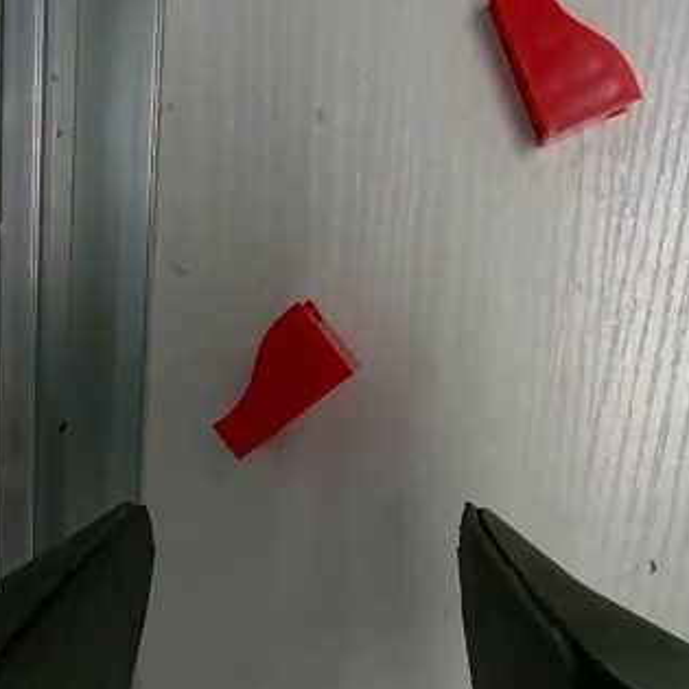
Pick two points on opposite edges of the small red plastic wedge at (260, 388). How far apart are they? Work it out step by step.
Actual size ≈ 3.2 cm
Endpoints: (216, 423), (333, 332)
Size in the image = √((333 - 216)² + (423 - 332)²) = 148 px
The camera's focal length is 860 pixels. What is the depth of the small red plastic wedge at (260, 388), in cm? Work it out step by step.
Distance from the camera = focal length · actual size / size in the image = 860 · 3.2 / 148 = 18.6 cm
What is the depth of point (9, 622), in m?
0.09
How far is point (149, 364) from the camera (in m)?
0.20
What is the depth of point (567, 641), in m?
0.09
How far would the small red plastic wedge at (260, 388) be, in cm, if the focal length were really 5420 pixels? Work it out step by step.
Distance from the camera = focal length · actual size / size in the image = 5420 · 3.2 / 148 = 117.2 cm
